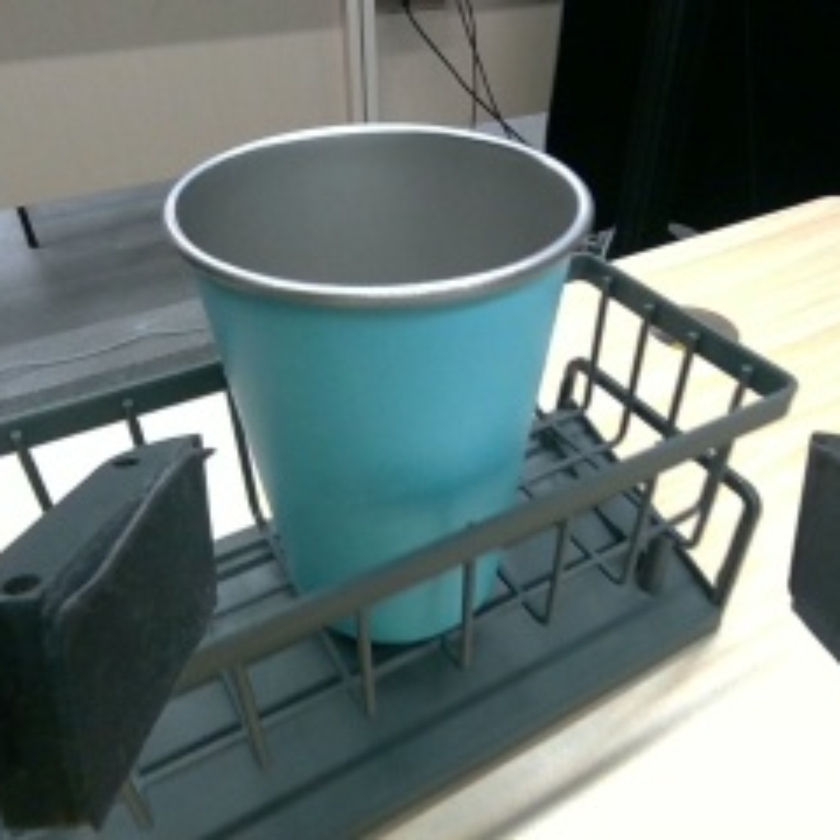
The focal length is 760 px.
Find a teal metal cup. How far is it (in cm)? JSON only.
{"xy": [379, 239], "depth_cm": 20.0}
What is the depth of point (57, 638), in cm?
6.4
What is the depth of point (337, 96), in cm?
153.2
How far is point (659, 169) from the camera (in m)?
1.436
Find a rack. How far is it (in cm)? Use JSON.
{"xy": [323, 726], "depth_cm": 21.2}
